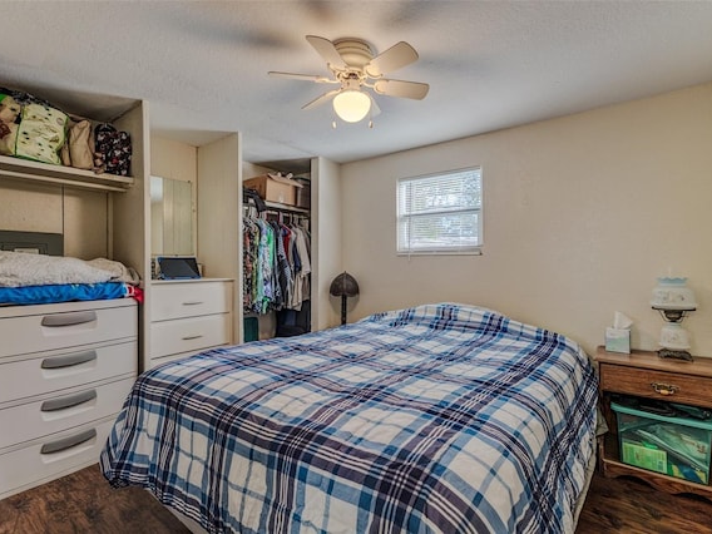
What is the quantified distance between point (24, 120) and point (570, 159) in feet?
11.2

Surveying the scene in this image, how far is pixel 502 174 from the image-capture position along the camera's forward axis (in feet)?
9.67

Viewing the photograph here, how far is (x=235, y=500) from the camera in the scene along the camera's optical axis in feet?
4.05

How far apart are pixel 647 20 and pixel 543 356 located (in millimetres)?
1649

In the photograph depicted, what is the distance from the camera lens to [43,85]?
2.29m

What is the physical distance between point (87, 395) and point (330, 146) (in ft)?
8.38

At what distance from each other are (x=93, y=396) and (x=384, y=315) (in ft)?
6.75

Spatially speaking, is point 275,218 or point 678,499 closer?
point 678,499

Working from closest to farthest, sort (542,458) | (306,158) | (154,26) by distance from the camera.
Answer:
(542,458)
(154,26)
(306,158)

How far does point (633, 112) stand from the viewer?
2369 millimetres

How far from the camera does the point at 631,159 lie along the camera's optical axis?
7.81ft

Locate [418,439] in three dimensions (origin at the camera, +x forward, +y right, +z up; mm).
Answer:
(1064, 178, -489)

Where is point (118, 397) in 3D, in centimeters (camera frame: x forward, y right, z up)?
(247, -151, -84)

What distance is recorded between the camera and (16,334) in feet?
6.77

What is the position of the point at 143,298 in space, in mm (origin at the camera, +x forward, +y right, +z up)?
(2561, -1407, -213)

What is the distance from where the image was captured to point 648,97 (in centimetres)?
230

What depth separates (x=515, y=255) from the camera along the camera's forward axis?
9.45 feet

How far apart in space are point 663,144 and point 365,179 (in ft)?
7.79

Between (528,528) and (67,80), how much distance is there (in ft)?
9.95

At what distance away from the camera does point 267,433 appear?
1224 millimetres

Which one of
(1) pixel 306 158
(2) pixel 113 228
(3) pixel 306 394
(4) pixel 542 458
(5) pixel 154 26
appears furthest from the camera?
(1) pixel 306 158

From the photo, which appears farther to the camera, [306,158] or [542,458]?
[306,158]
